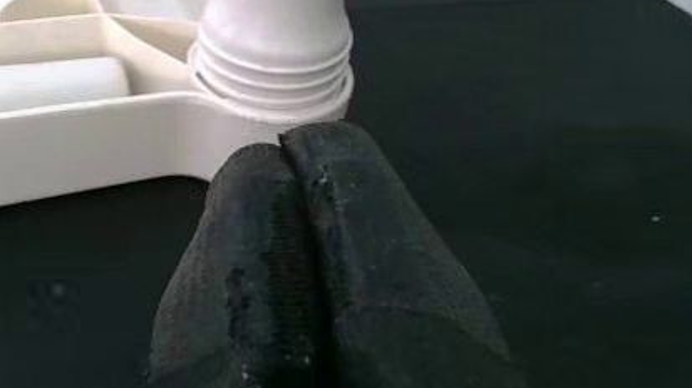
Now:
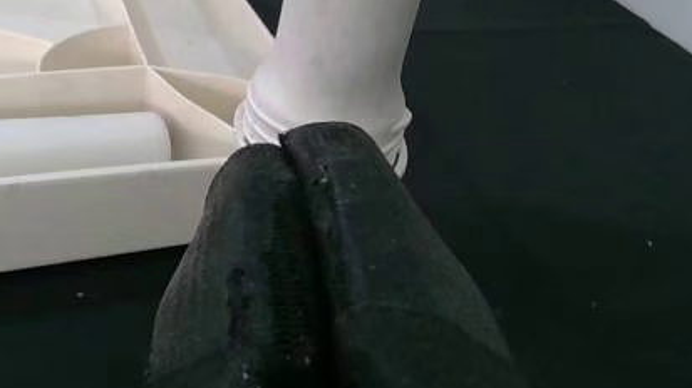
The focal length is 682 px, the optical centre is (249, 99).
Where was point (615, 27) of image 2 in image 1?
out of view
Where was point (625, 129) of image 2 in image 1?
[629, 100]
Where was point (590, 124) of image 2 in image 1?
[591, 96]
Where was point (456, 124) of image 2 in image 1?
[448, 98]
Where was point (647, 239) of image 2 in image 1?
[651, 214]
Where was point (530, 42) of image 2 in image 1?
[529, 13]
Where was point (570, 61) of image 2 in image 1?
[571, 31]
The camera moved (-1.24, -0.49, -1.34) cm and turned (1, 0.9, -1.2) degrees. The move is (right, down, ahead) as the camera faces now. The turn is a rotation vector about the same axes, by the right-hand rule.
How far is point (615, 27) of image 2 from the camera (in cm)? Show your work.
Same point in image 1: out of view, so can't triangulate
Depth by eye ≈ 40.9 cm
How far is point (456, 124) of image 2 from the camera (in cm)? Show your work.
Same point in image 1: (448, 98)
Lens distortion: small
With the camera's turn undone = (448, 98) rotated by (-1, -0.9, 1.2) degrees = (436, 114)
Disparity in x = 436 - 456 = -20 px
Pixels from centre = 436 - 249 = 187 px
Depth = (focal length × move right - pixels from centre × move ahead) / disparity = (682 × (-1.24) - 187 × (-1.34)) / (-20) = (-845.68 - (-250.58)) / (-20) = -595.1 / (-20) = 29.8 cm
